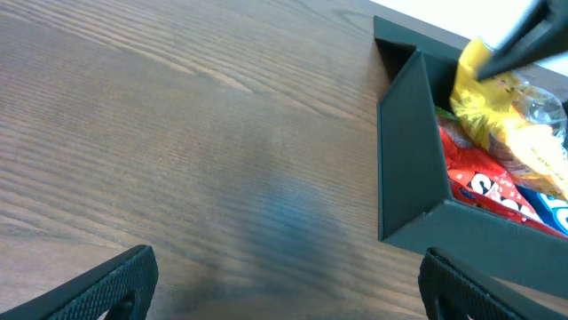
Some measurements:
**To reach the yellow packet at 519,140, does the box at 424,220 need to go left or right, judging by the image?
(A) left (B) right**
(B) right

**Will the fingertips go beyond the yellow packet at 519,140 if the gripper is pushed forward 300 millimetres?
(A) No (B) Yes**
(B) Yes

**Looking at the picture, is the box at 424,220 down or up from the yellow packet at 519,140? Just say which.
(A) down (B) up**
(A) down

